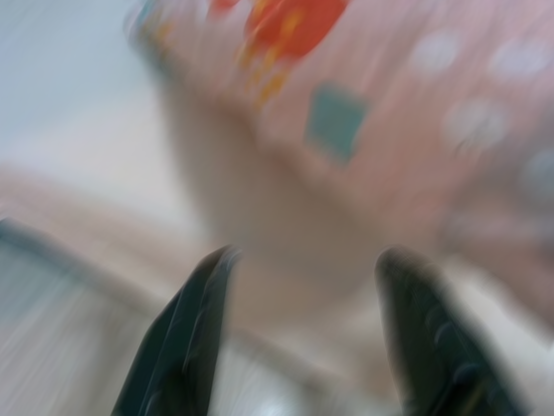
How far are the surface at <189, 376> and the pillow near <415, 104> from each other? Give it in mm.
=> 106 mm
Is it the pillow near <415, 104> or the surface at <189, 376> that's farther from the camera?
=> the pillow near <415, 104>
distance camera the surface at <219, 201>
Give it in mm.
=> 385 mm
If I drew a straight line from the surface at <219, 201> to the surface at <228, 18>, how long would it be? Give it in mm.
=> 195 mm
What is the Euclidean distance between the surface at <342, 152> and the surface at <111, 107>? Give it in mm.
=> 376 mm
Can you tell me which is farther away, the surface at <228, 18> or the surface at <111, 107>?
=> the surface at <111, 107>
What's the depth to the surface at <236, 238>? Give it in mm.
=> 369 mm
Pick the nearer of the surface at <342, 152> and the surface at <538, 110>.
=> the surface at <538, 110>
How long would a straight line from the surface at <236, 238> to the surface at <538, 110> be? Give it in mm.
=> 303 mm
